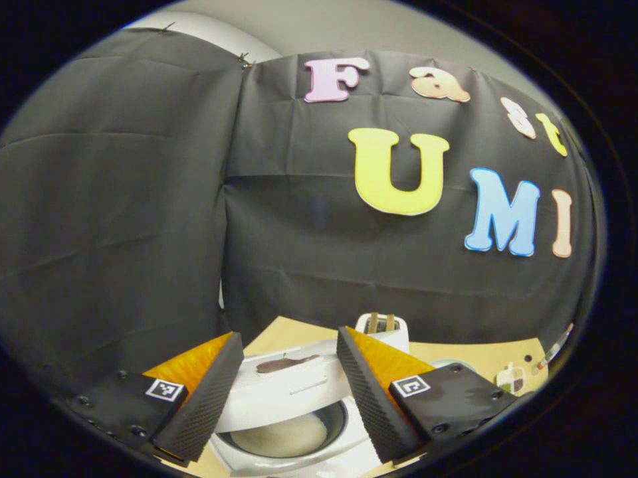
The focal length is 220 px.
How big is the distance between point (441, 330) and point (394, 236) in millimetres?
471

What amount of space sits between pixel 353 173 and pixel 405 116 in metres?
0.34

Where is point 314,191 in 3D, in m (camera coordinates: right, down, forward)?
(-0.015, -0.191, 0.734)

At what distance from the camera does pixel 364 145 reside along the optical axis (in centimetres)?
65.3

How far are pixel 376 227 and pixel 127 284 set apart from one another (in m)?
0.87

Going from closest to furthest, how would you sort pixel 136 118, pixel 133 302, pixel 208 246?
1. pixel 136 118
2. pixel 133 302
3. pixel 208 246

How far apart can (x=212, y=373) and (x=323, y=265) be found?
0.68 meters

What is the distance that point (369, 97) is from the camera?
630 mm

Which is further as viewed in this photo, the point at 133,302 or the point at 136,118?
the point at 133,302

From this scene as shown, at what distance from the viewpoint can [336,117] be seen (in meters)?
0.68

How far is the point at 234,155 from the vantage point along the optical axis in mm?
821

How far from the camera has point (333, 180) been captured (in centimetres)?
70.6

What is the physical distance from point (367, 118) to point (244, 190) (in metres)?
0.59

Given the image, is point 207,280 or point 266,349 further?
point 207,280

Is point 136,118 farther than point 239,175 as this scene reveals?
No

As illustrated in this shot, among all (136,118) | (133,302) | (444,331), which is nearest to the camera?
(136,118)

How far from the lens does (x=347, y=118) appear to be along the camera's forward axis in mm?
668

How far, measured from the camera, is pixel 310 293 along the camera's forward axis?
2.585ft

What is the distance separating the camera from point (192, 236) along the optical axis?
0.73 meters

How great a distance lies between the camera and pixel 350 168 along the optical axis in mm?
683

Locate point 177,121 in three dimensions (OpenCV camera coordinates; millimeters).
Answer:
(-506, -517, 544)

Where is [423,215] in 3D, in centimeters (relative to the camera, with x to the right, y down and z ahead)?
(34.5, -8.7, 63.5)

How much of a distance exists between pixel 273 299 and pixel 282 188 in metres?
0.51
